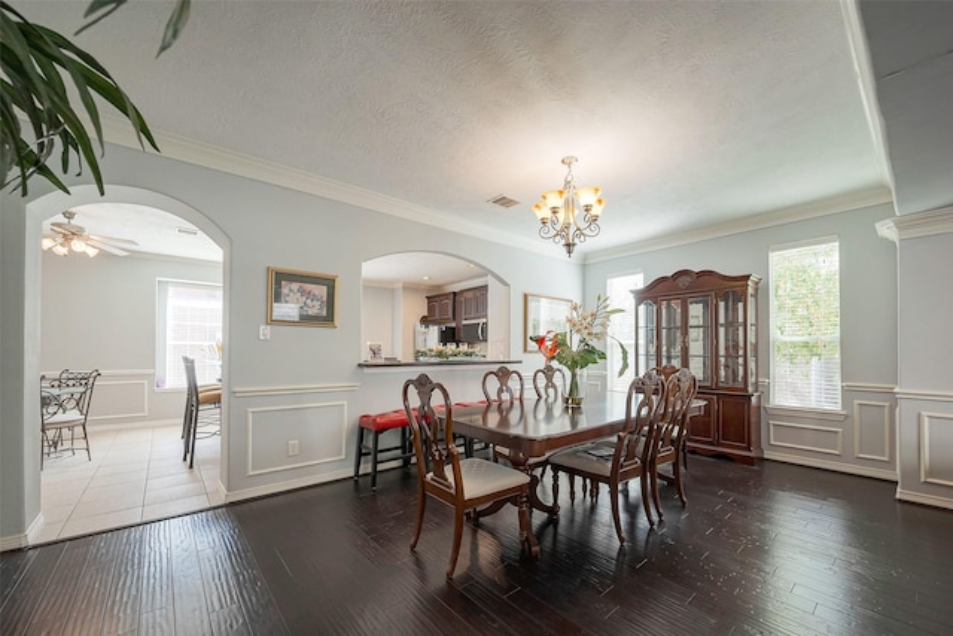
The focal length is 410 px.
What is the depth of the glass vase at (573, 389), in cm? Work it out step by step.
Opposite edges: (580, 370), (571, 410)
Physical span: about 32.5 cm
Span in the image = sqrt((580 - 571)^2 + (410 - 370)^2) = 41 px
Distance = focal length * physical span / span in the image = 410 * 32.5 / 41 = 325.0 cm
